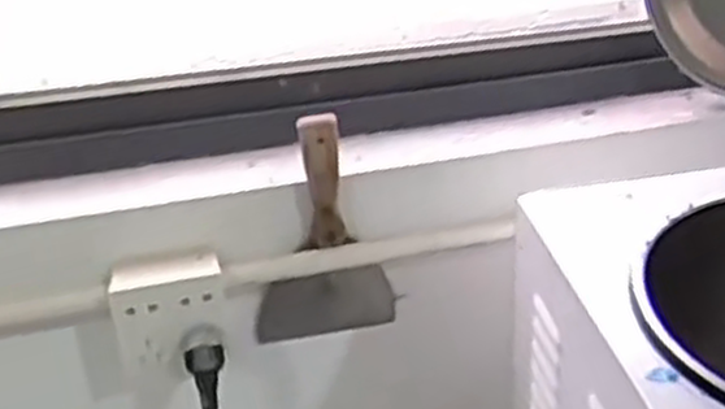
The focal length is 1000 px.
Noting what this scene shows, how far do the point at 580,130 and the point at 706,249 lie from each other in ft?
0.791

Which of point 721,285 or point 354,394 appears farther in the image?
point 354,394

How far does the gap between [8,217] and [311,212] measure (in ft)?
0.834

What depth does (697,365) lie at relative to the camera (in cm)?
55.8

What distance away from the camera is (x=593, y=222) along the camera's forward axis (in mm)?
705

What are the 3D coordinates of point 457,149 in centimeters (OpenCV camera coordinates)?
(8.7, -4.9, 89.8)

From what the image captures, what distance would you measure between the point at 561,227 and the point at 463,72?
25.9 cm

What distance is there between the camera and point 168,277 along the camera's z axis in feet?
2.664

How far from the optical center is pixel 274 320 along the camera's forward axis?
90.4cm

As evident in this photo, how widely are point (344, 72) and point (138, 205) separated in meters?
0.212

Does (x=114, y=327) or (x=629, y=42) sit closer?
(x=114, y=327)

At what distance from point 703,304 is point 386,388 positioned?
1.359 ft

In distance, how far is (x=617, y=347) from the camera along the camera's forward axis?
23.10 inches

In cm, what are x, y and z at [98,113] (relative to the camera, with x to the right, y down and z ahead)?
(-22.9, -8.0, 88.5)

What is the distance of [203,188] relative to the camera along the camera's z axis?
860 mm

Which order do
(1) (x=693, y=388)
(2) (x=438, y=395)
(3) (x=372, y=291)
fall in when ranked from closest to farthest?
(1) (x=693, y=388)
(3) (x=372, y=291)
(2) (x=438, y=395)

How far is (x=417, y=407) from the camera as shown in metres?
1.024

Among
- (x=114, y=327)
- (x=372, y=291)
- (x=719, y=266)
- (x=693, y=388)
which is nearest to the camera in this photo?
(x=693, y=388)

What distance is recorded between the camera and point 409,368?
1018 millimetres

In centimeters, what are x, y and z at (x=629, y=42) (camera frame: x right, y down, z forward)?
(25.1, -15.2, 91.7)

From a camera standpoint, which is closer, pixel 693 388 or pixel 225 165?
pixel 693 388

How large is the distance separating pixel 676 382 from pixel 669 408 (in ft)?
0.075

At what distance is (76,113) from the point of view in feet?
2.888
